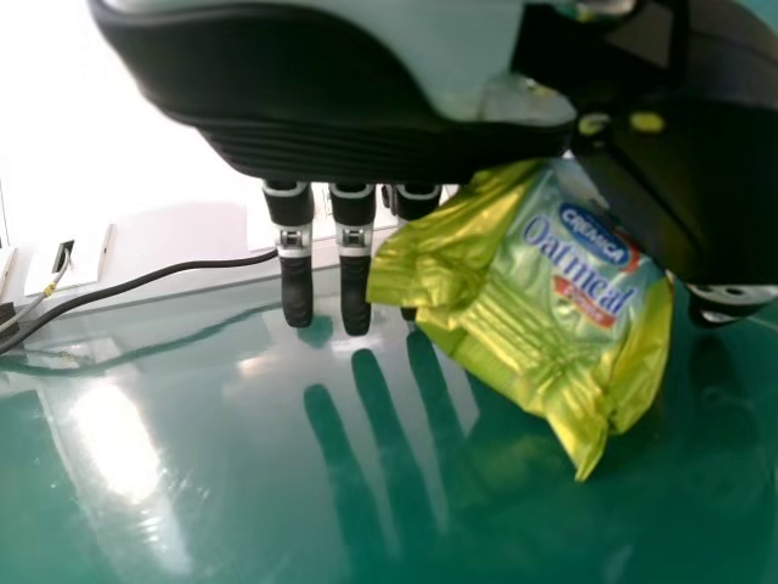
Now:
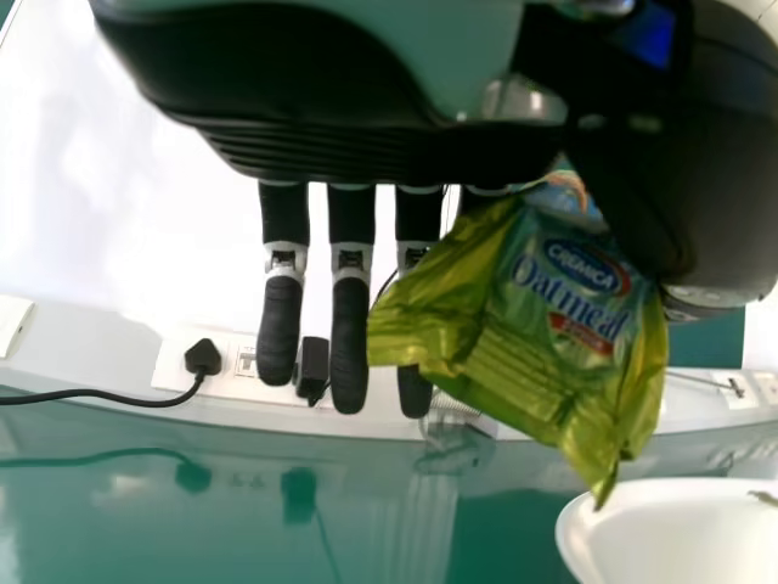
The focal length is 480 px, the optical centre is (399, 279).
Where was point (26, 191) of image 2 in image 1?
[68, 126]
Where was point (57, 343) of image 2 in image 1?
[144, 249]
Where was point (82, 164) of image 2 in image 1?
[113, 80]
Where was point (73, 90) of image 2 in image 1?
[80, 18]
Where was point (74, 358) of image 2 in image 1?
[164, 256]
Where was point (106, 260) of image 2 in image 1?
[167, 157]
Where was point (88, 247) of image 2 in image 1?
[145, 152]
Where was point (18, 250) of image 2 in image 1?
[80, 181]
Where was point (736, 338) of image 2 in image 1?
out of view
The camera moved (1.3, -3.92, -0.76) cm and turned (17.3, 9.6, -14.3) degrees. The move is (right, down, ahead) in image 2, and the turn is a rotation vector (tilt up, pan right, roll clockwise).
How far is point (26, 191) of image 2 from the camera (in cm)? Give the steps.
Match in image 1: (68, 126)
Lens distortion: too large to triangulate
Depth by eye ≈ 43.9 cm
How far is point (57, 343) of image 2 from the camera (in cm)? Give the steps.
Match in image 1: (144, 249)
Lens distortion: too large to triangulate
Depth by eye ≈ 39.1 cm
